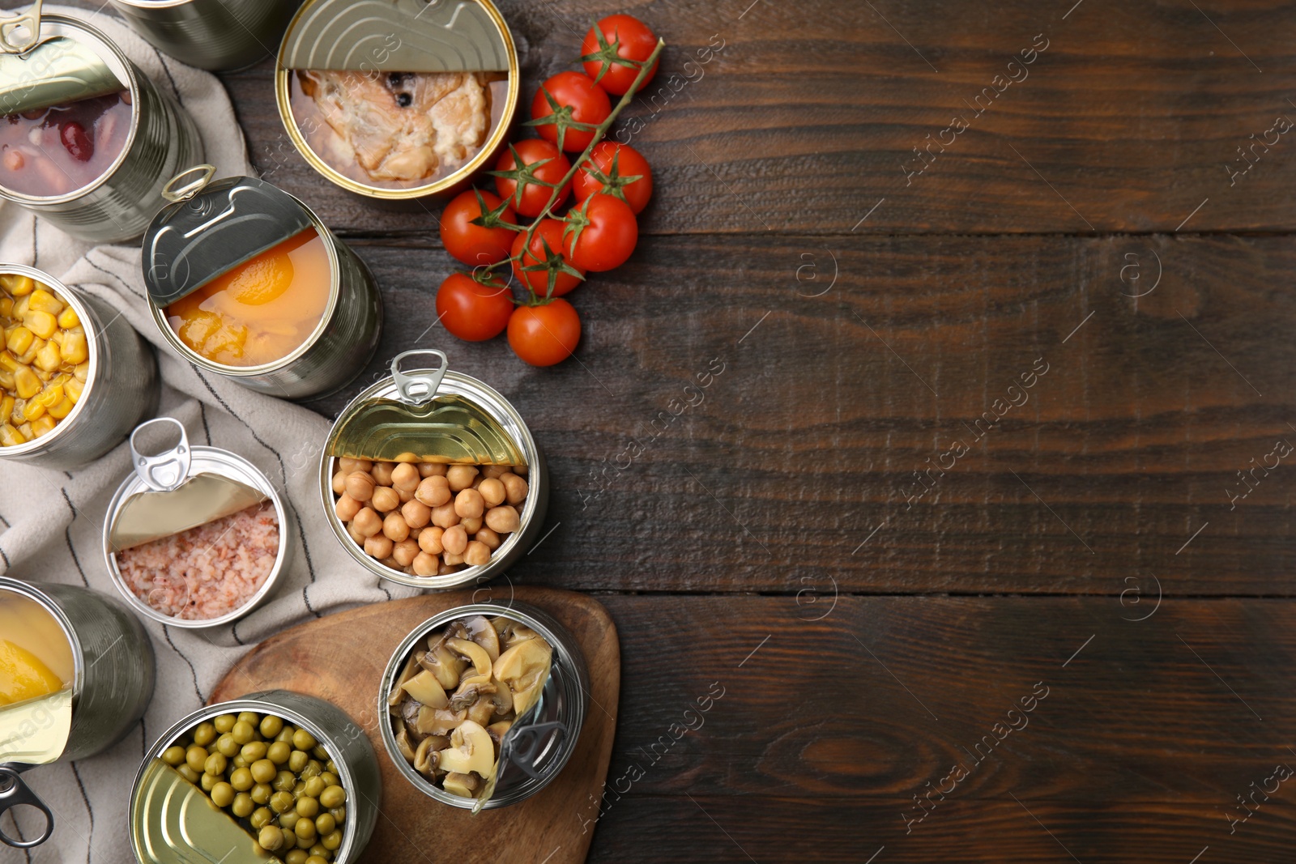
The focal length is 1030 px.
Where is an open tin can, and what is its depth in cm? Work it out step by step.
Position in the image: (438, 443)
Edges: (358, 397), (537, 537)
Size in the image = √((537 − 358)² + (537 − 397)²) = 227 px
Actual size ≈ 7.9 cm
Depth = focal length × actual size ÷ size in the image = 1030 × 7.9 ÷ 227 = 35.8 cm
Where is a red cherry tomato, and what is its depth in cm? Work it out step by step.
Position in the image: (570, 108)
Edges: (548, 140), (589, 77)
Size in the image = √((589 − 548)² + (140 − 77)²) = 75 px
Actual size ≈ 2.8 cm
Depth = focal length × actual size ÷ size in the image = 1030 × 2.8 ÷ 75 = 38.5 cm
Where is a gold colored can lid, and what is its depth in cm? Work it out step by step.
Position in the image: (423, 425)
Edges: (340, 417), (511, 436)
Size in the image = √((511 − 340)² + (436 − 417)²) = 172 px
Actual size ≈ 6.0 cm
Depth = focal length × actual size ÷ size in the image = 1030 × 6.0 ÷ 172 = 35.9 cm
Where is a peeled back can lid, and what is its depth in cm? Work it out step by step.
Position in the image: (213, 229)
Edges: (142, 266), (287, 193)
Size in the image = √((287 − 142)² + (266 − 193)²) = 162 px
Actual size ≈ 5.4 cm
Depth = focal length × actual size ÷ size in the image = 1030 × 5.4 ÷ 162 = 34.3 cm
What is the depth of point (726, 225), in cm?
40.0
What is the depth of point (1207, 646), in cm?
39.7
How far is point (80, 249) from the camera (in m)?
0.401
